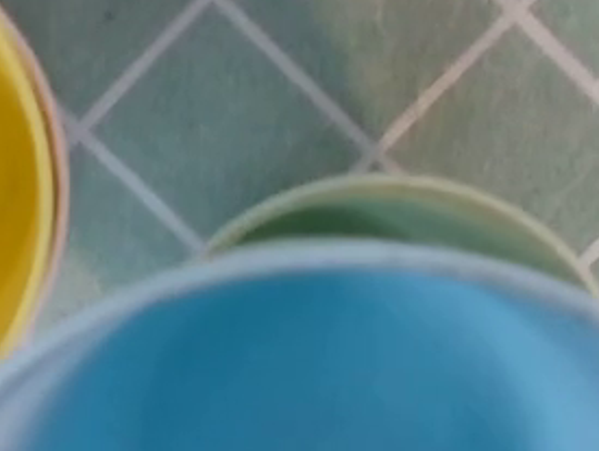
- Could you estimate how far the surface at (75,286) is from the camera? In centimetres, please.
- I'd say 27.3 cm.
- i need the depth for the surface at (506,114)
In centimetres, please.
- It's 27.8 cm away.
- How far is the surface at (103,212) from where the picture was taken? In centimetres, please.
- 27.1 cm, roughly.
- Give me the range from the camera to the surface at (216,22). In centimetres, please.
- Looks like 27.0 cm.
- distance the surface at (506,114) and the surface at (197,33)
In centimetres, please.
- About 6.6 cm.
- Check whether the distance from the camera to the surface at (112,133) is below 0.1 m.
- No
